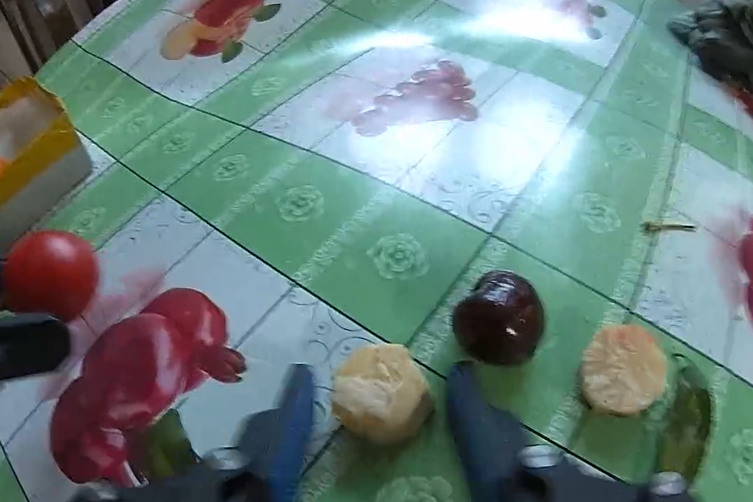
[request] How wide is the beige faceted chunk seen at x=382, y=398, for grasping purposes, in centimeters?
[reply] 2.6 centimeters
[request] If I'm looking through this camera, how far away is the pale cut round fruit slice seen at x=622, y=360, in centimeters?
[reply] 11.3 centimeters
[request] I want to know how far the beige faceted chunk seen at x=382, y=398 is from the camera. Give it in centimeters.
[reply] 11.0 centimeters
